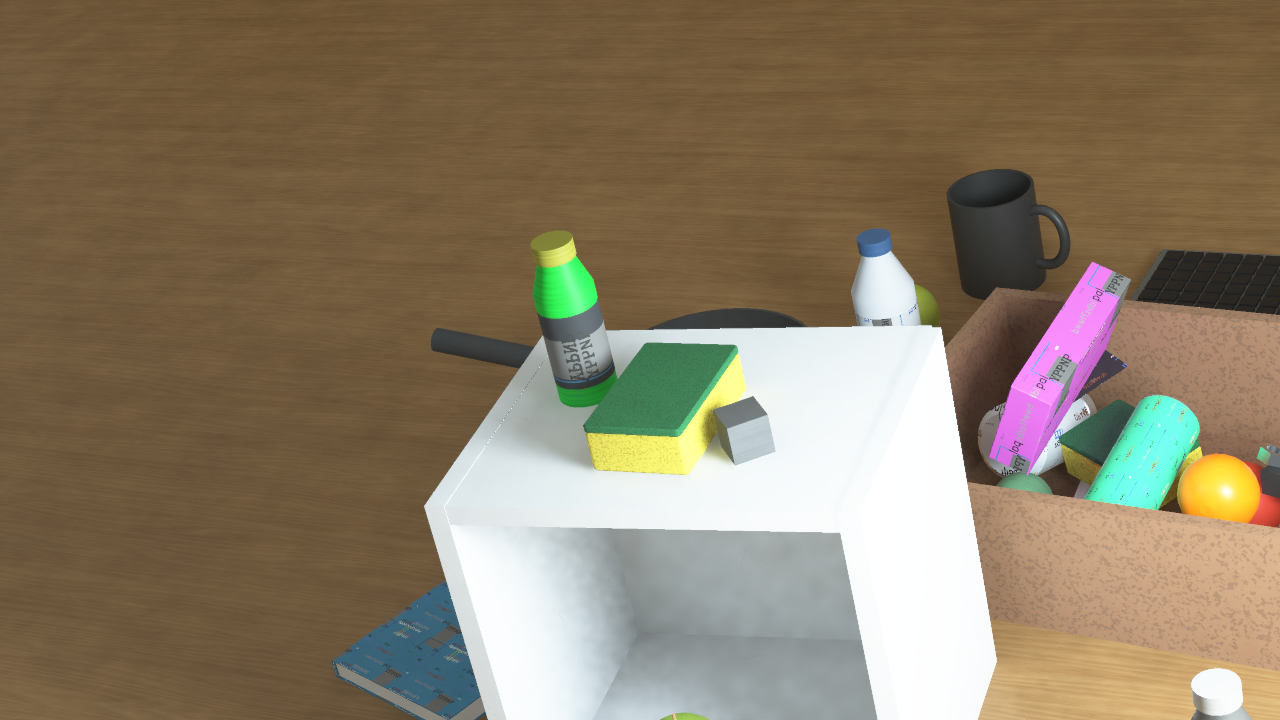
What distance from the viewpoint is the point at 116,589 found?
219.5cm

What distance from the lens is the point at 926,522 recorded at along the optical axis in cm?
165.5

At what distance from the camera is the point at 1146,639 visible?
180.8 centimetres

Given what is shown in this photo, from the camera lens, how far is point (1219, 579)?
1.741m

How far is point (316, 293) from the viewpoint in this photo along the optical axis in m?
2.654

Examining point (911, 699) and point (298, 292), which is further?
point (298, 292)

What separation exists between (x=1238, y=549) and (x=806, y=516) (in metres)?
0.376

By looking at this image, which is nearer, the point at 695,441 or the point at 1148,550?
the point at 695,441

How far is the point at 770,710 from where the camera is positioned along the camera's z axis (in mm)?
1815

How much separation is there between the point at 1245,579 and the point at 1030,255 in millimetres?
637

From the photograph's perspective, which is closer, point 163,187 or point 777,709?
point 777,709

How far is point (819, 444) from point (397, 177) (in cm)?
138.7

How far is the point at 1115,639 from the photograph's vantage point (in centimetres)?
182.4

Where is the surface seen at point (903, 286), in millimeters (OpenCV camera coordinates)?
(233, -65, 2123)

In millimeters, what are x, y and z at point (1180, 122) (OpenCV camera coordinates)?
(581, -255, 2577)

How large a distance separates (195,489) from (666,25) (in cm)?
109.4

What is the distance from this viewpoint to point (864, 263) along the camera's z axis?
83.57 inches
